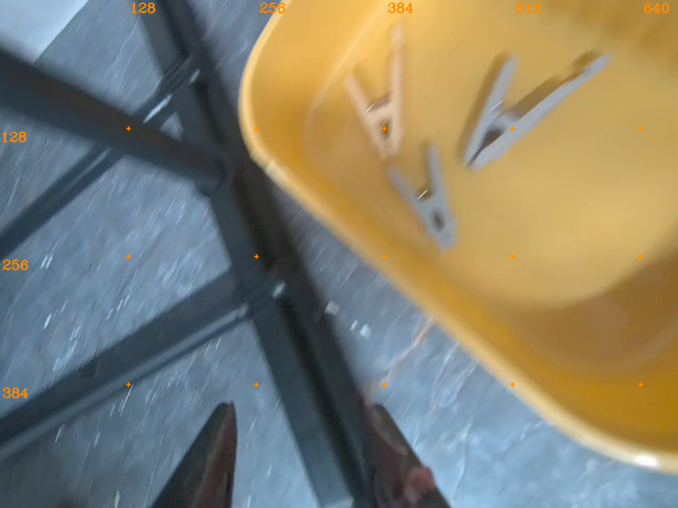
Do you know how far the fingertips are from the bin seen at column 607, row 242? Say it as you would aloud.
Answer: Seven inches
